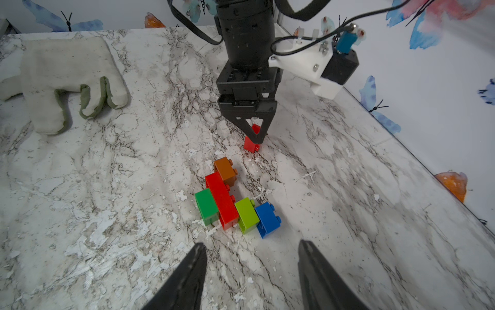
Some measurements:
Query: fingertips—the pale work glove at pixel (66,80) distance? Answer in metres. Leave out the unit.
Result: 0.425
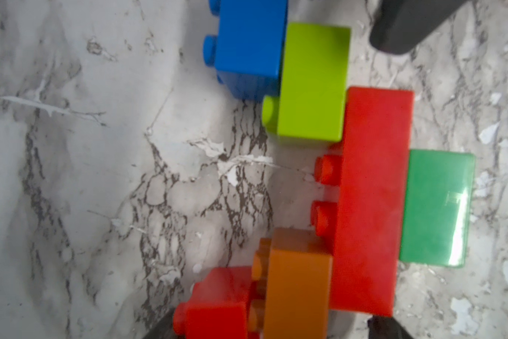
Query: fingertips—the square red brick at pixel (220,335) distance? Answer in metres. Leave out the unit.
Result: 0.028
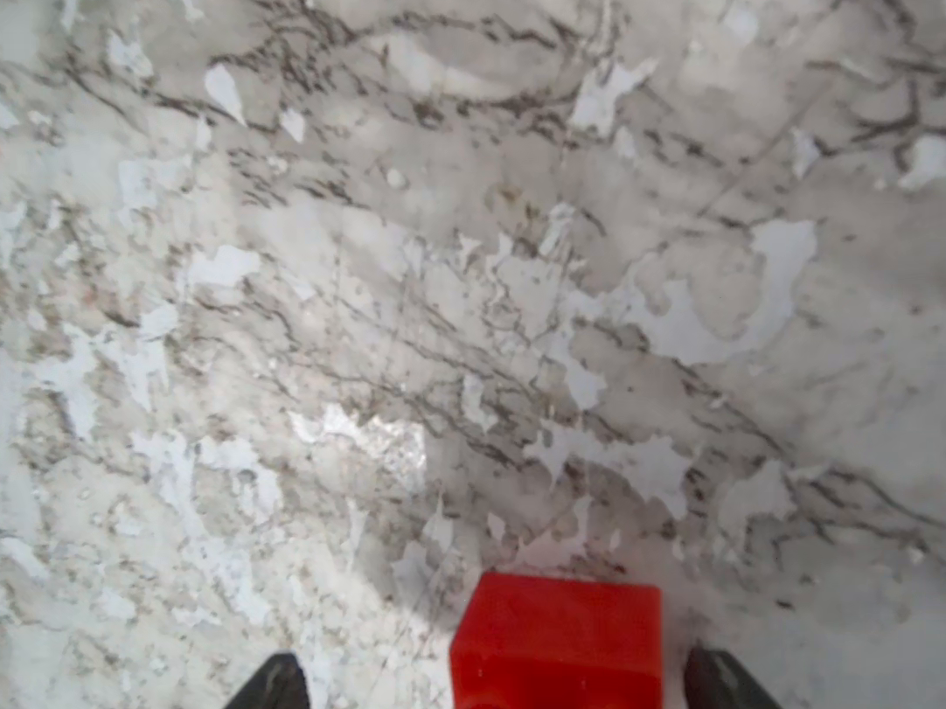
Query: fingertips—the red brick at pixel (557,700) distance? Answer in metres. Leave out the unit.
Result: 0.016
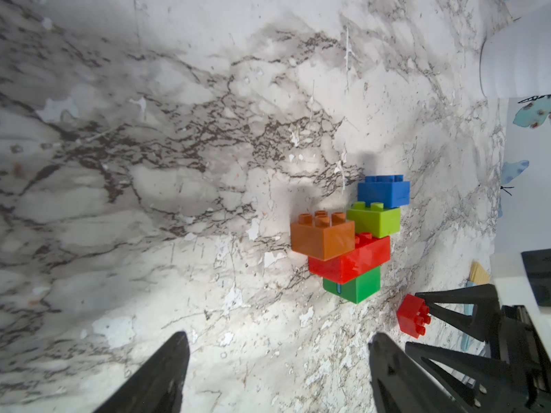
Query: fingertips—the joined bricks at pixel (348,257) distance? Answer in metres. Leave out the unit.
Result: 0.080
